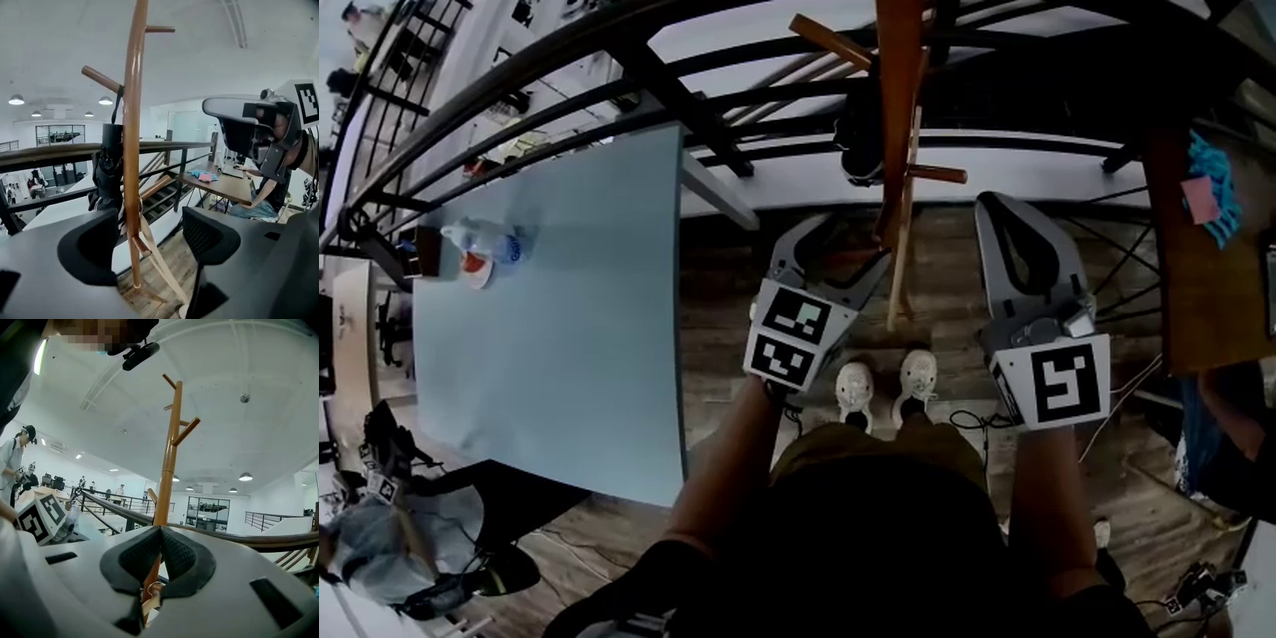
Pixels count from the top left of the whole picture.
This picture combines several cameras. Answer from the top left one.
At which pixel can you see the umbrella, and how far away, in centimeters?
(108,169), 15.9 centimeters

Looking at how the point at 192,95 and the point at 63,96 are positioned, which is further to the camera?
the point at 63,96

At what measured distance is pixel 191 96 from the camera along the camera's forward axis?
246.5cm

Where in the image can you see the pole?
(133, 119)

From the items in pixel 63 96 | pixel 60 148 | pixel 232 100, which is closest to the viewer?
pixel 232 100

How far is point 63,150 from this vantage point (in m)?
0.305

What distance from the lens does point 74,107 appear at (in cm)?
430.3

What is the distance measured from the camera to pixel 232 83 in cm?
179.1

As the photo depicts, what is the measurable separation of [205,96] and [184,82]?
2.355 ft

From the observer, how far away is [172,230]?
967 millimetres

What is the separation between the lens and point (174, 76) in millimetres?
2494

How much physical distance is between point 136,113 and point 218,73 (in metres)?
3.030

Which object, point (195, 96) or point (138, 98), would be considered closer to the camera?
point (138, 98)

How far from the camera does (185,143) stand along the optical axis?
104.2 centimetres

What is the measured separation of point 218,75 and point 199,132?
227.6cm

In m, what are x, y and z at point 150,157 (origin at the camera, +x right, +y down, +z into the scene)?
(-0.235, -0.047, 2.831)

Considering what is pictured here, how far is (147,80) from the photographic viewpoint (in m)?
2.949

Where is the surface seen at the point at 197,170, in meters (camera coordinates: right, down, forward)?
(0.394, 0.110, 1.045)

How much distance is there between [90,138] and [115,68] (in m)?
5.355
